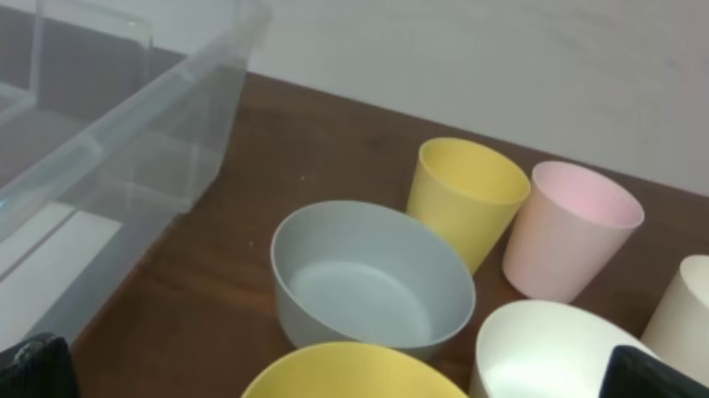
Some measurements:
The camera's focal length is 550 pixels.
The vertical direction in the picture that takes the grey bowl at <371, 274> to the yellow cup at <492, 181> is up.
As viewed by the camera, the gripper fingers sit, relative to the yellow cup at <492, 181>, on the left.
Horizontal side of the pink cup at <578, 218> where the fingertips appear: left
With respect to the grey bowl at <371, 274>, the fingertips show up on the left side of the frame.
